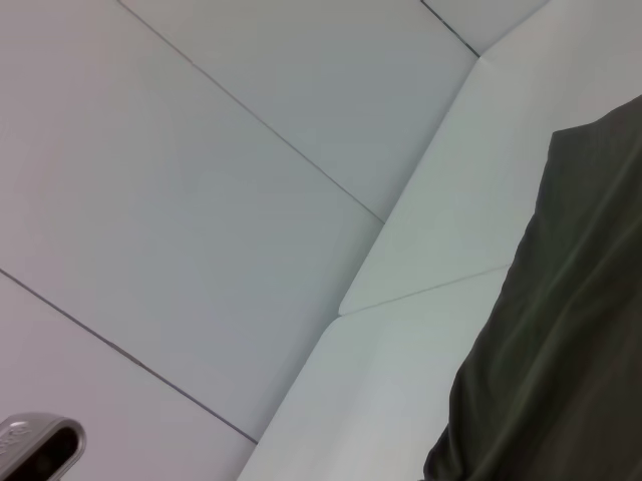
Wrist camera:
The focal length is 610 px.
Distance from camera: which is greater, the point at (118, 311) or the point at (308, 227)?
The point at (308, 227).

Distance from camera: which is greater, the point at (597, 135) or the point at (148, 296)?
The point at (148, 296).

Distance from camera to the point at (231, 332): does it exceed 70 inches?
No.

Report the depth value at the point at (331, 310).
36.3 inches.

